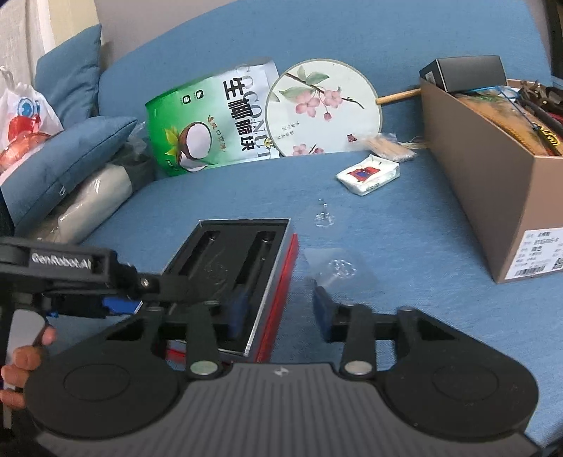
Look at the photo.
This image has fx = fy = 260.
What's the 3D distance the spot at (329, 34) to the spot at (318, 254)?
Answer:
about 14.4 in
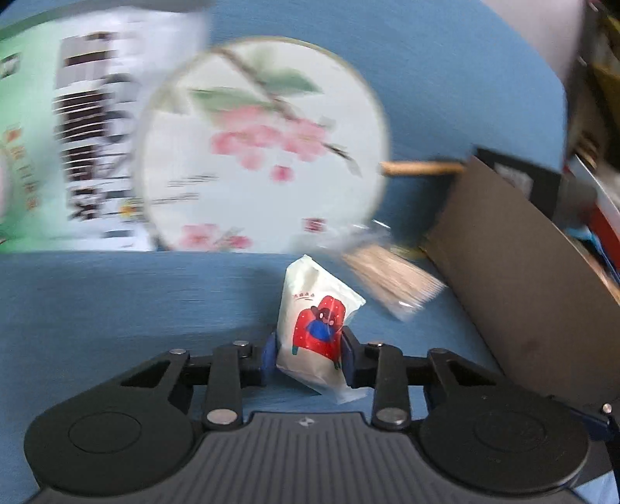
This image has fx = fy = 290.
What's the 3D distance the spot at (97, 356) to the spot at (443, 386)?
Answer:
about 6.3 in
